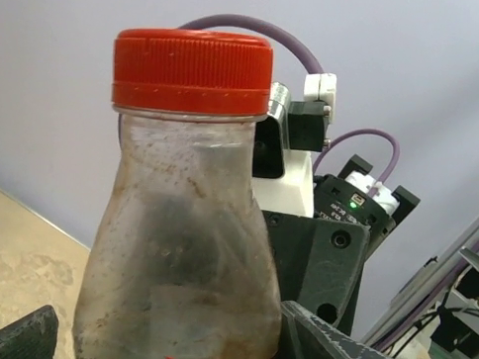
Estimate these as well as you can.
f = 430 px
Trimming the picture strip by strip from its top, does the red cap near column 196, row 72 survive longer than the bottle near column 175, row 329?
no
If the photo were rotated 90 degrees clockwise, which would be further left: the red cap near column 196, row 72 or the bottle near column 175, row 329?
the bottle
